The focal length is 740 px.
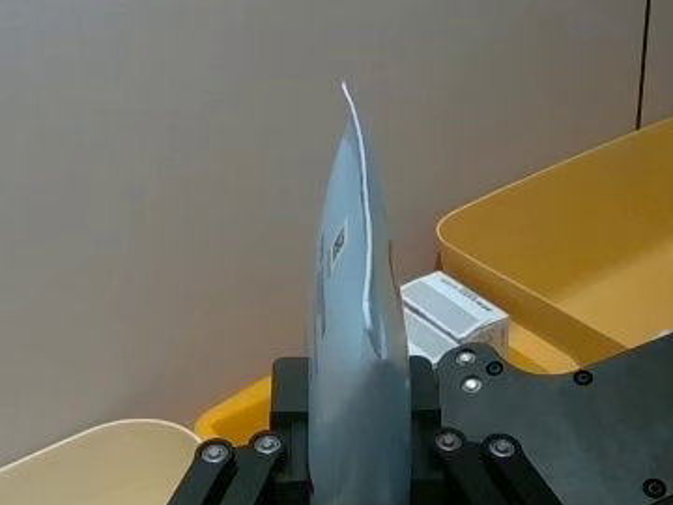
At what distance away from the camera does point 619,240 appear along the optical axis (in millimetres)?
592

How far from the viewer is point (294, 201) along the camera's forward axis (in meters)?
0.420

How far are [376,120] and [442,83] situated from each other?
5.1cm

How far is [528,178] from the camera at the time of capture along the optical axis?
0.515 meters

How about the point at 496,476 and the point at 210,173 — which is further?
the point at 210,173

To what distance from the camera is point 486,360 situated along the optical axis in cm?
21.6

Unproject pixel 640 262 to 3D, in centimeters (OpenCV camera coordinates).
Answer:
(25.0, 0.8, 60.7)

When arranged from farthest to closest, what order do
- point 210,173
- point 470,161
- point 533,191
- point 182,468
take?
point 533,191
point 470,161
point 182,468
point 210,173

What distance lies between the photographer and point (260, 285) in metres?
0.430

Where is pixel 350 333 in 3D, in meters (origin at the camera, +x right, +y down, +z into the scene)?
(0.003, 0.016, 0.144)

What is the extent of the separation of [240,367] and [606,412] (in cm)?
28.5

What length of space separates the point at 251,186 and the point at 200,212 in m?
0.031

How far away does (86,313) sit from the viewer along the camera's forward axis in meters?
0.376

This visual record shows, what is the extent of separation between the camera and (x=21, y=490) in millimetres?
386

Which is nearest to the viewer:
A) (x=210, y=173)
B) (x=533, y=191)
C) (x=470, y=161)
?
(x=210, y=173)

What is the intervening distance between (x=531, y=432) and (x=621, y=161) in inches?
16.68

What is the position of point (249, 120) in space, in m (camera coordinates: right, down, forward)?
(-0.046, -0.069, 0.384)

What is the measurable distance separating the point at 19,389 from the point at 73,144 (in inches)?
5.13

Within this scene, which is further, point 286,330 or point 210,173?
point 286,330

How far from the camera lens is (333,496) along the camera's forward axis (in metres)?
0.147

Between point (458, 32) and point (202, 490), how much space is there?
0.358 metres

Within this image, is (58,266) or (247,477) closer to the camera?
(247,477)

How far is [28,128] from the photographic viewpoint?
1.069ft
